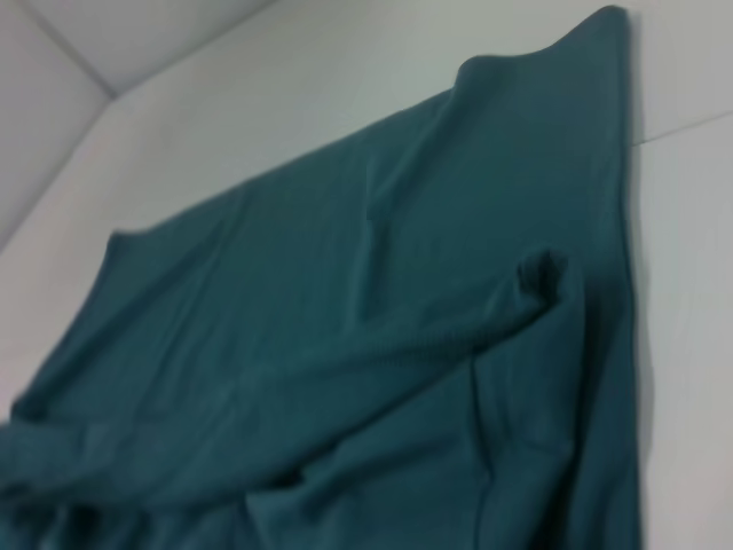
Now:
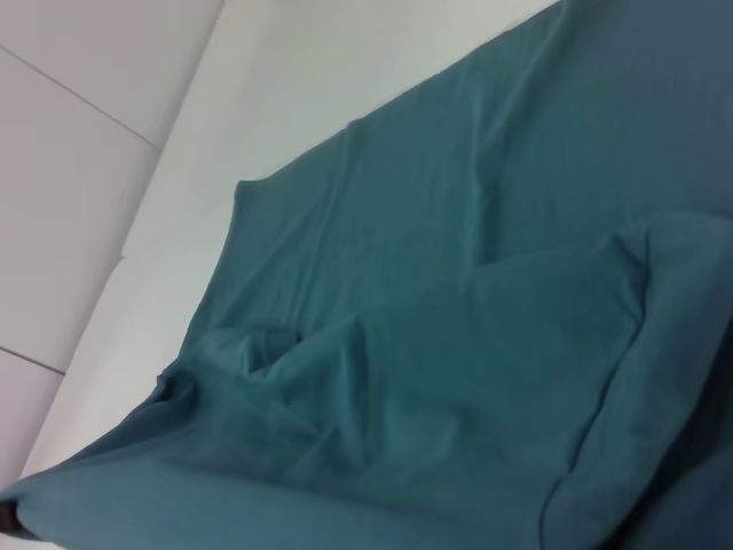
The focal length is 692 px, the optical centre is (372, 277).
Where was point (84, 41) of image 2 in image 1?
out of view
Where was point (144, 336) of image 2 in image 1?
out of view
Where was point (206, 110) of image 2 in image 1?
[50, 229]
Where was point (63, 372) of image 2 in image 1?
out of view
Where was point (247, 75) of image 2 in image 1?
[105, 201]
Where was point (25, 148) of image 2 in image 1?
out of view
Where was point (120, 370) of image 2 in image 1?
out of view
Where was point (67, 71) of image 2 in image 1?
out of view
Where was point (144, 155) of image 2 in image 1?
out of view
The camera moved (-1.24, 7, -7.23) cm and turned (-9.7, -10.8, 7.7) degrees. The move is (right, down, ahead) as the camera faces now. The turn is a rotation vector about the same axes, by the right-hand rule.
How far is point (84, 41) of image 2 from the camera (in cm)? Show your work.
Match in image 1: out of view, so can't triangulate
Depth ≈ 106.3 cm
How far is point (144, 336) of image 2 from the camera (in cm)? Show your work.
Match in image 1: out of view, so can't triangulate
Depth ≈ 78.7 cm
